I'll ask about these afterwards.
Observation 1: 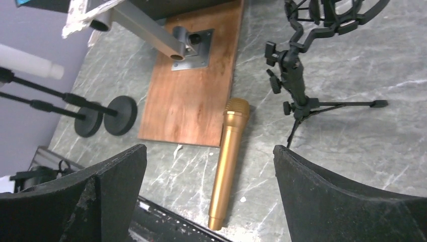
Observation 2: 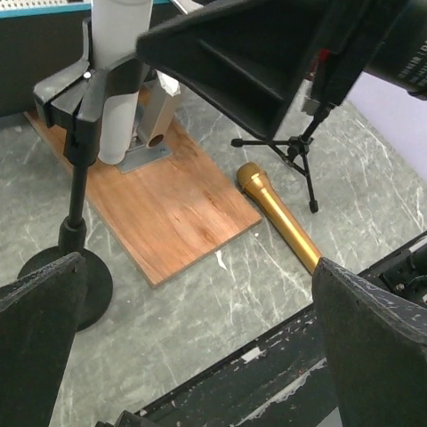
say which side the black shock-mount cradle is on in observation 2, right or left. left
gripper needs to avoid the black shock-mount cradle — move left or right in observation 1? left
